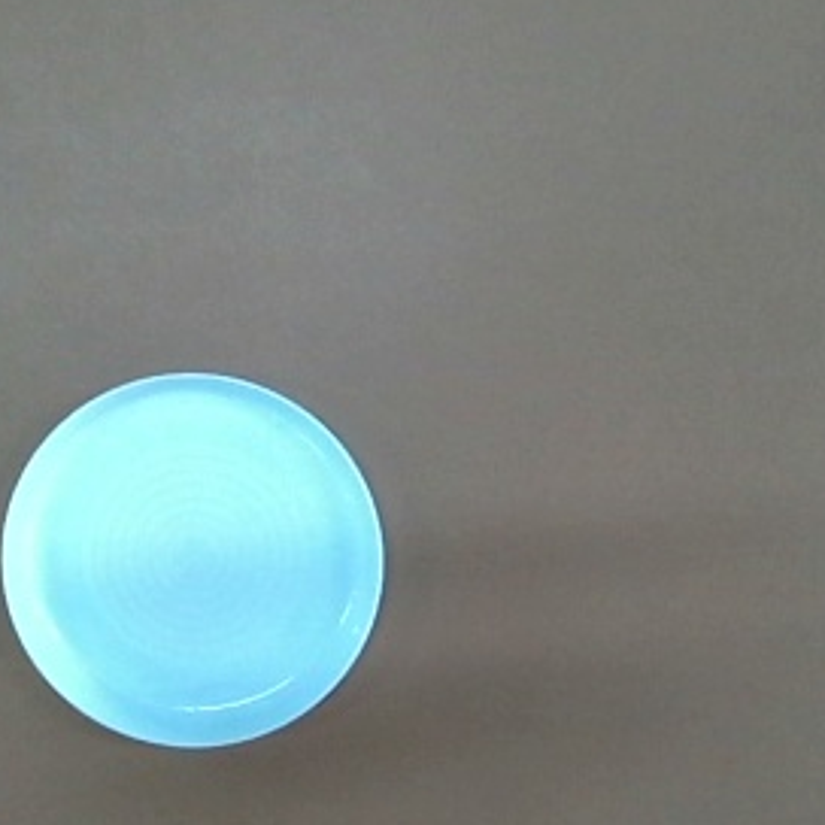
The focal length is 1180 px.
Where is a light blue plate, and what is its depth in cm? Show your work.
Pixel: (189, 526)
Edge pixels: (4, 561), (383, 561)
Size in pixels = 383 − 4 = 379 px
Real size ≈ 18.4 cm
Distance = focal length × real size / size in pixels = 1180 × 18.4 / 379 = 57.3 cm
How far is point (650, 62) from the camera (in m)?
0.56
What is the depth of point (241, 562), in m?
0.59
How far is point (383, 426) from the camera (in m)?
0.58
